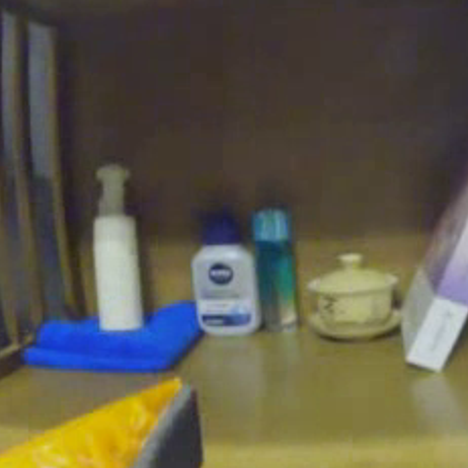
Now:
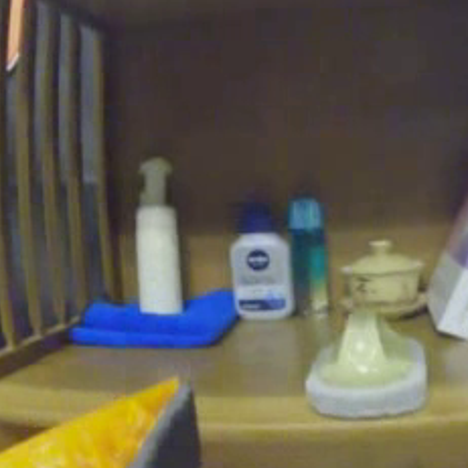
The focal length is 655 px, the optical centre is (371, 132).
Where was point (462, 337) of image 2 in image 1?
[433, 368]
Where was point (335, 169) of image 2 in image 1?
[302, 176]
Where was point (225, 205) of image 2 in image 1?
[188, 214]
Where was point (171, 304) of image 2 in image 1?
[131, 320]
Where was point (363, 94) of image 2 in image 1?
[334, 93]
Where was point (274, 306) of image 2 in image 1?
[239, 322]
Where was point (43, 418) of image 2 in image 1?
out of view
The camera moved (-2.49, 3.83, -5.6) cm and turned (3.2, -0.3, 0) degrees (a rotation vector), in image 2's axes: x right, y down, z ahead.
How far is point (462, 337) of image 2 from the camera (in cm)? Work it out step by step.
Match in image 1: (433, 368)
Lens distortion: too large to triangulate
Depth: about 51.6 cm
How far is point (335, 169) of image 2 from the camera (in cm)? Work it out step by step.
Match in image 1: (302, 176)
Lens distortion: too large to triangulate
Depth: about 68.6 cm
